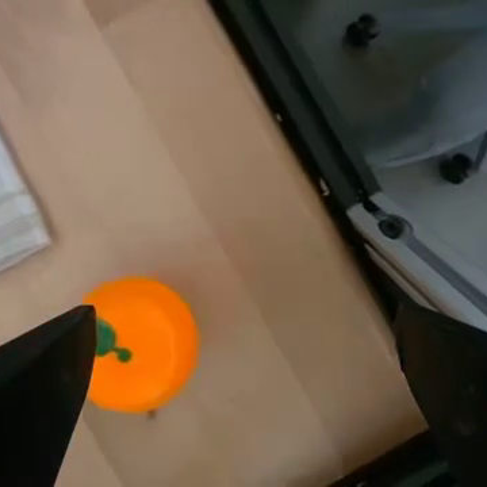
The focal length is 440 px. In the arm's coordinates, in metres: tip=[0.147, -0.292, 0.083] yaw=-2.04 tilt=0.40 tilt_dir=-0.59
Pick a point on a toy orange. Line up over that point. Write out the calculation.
Toy orange: pixel (146, 329)
Spot straight below the gripper: (209, 302)
Error right in the image ≈ -0.025 m
Error up in the image ≈ -0.006 m
Image right, in the arm's axes = (cos(yaw), sin(yaw)) = (cos(-2.04), sin(-2.04)) = (-0.452, -0.892)
Image up, in the arm's axes = (-sin(yaw), cos(yaw)) = (0.892, -0.452)
Move = error right × image right + error up × image up = -0.025 × (-0.452, -0.892) + (-0.006) × (0.892, -0.452) = (0.006, 0.025) m
Target = tip + move = (0.147, -0.292) + (0.006, 0.025) = (0.153, -0.267) m
Length of the move = √(0.006² + 0.025²) = 0.026 m
Already lined up (within 0.02 m)? 0.026 ≥ 0.02, so no
